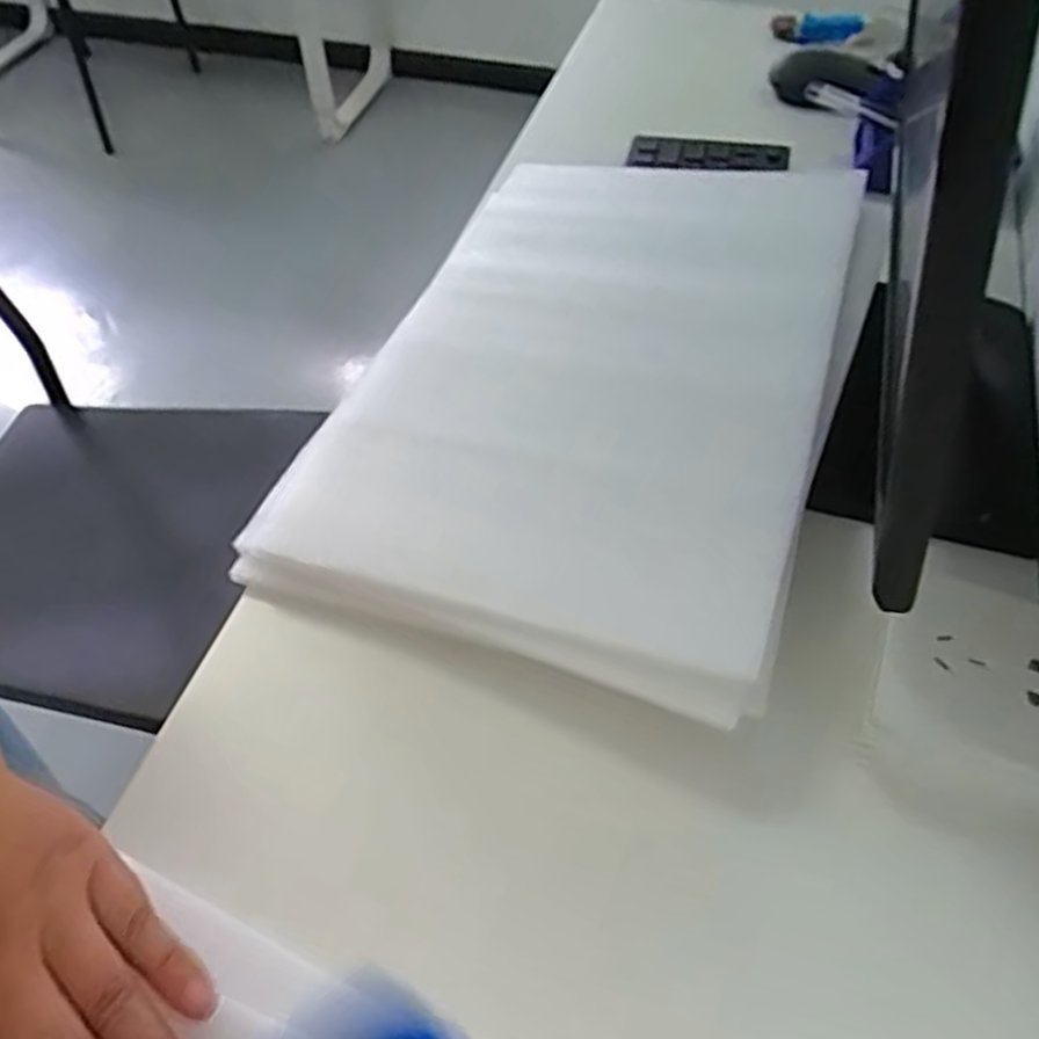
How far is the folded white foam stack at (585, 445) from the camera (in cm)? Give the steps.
Edge pixels: (842, 172), (723, 730)
Real size ≈ 32.2 cm
Size in pixels = √((842 − 723)² + (730 − 172)²) = 571 px
Focal length ≈ 870 px
Distance = focal length × real size / size in pixels = 870 × 32.2 / 571 = 49.1 cm
